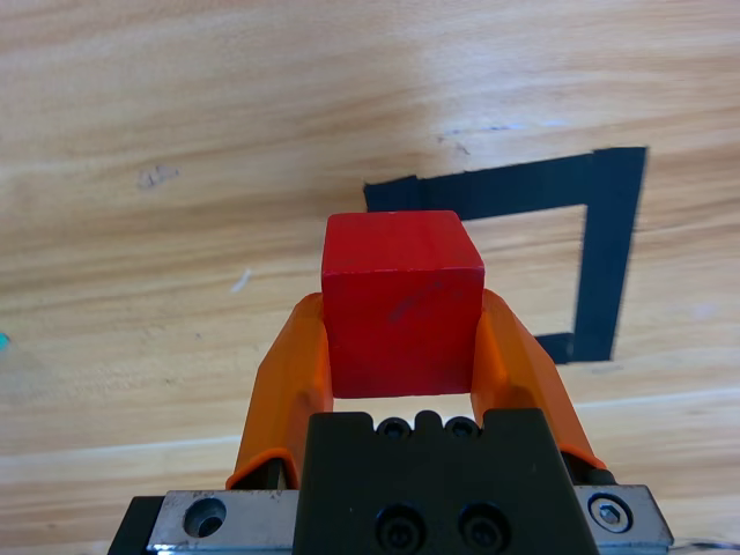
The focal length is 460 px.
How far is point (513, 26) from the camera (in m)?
0.142
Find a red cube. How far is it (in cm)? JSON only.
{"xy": [401, 303], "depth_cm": 11.2}
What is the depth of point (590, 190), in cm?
17.0
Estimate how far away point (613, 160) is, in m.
0.164
